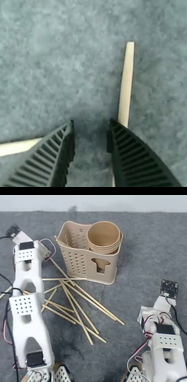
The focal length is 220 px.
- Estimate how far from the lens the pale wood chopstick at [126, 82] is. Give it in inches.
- about 5.0 inches
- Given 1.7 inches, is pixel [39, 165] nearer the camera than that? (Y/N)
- N
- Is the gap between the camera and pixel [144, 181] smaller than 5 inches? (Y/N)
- Y
